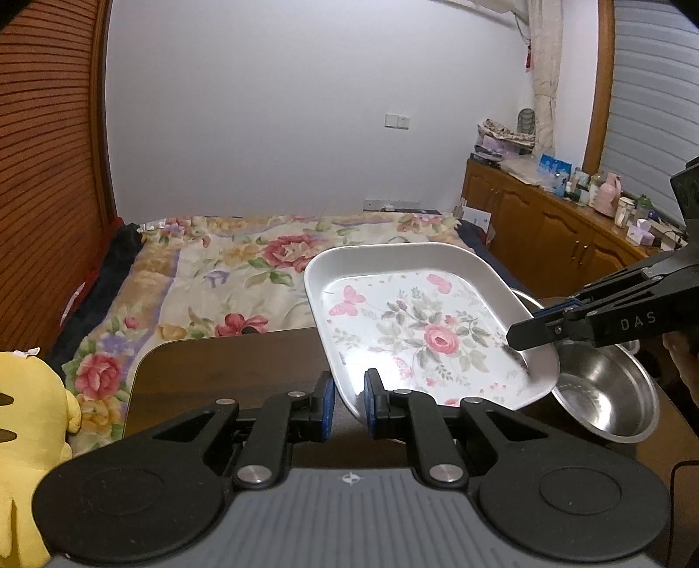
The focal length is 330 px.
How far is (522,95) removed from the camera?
1.822 m

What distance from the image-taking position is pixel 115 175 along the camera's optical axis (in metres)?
1.509

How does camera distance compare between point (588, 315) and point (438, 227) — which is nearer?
point (588, 315)

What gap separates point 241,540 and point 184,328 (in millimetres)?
778

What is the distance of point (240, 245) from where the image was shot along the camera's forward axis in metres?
1.099

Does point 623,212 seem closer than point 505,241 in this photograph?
Yes

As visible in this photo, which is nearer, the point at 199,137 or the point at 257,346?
the point at 257,346

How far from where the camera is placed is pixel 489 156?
73.26 inches

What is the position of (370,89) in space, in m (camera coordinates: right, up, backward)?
(0.095, 1.297, -1.667)

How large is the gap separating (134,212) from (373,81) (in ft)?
5.587

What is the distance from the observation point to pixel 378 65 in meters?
1.583

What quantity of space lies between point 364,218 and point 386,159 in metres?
0.842

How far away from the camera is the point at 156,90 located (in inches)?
51.77

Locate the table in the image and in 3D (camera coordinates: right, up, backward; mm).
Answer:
[227, 372], at (-128, -69, -307)

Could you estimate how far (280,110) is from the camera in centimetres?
161.8

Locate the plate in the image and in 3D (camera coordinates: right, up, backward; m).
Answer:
[420,323], at (0.042, -0.013, -0.205)

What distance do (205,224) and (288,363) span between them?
1.051 meters

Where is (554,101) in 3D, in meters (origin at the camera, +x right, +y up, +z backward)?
(1.289, 1.303, -1.502)

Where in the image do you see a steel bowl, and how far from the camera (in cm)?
(607,393), 29.1 cm

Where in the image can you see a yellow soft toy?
(31, 437)

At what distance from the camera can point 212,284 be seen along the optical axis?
87.7 cm
